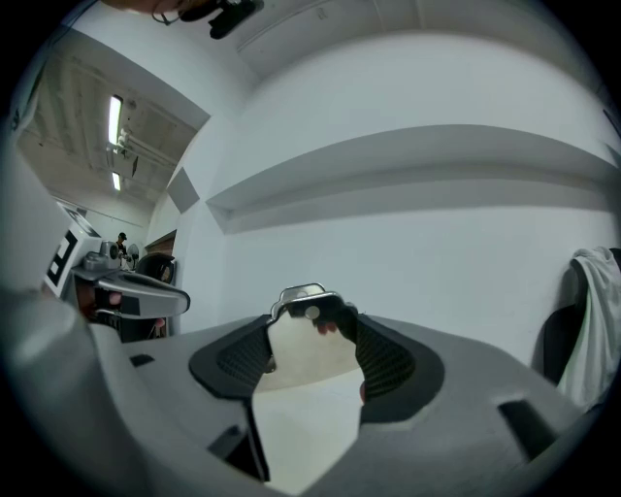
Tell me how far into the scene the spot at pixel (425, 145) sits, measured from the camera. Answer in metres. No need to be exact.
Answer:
Approx. 0.29 m.
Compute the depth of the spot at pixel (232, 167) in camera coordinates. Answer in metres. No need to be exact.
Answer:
Approx. 0.61 m.
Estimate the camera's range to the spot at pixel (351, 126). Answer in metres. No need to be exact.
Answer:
Approx. 0.34 m.
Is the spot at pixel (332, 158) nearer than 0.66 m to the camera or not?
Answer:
Yes.
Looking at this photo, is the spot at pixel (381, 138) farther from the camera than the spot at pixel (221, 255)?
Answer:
No.
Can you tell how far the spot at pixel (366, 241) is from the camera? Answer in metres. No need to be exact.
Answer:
Approx. 0.42 m.
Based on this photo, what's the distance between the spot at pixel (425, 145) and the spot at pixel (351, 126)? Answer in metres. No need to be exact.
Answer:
Approx. 0.21 m.
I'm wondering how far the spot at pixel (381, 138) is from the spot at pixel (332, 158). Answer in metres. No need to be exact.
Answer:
Approx. 0.15 m.
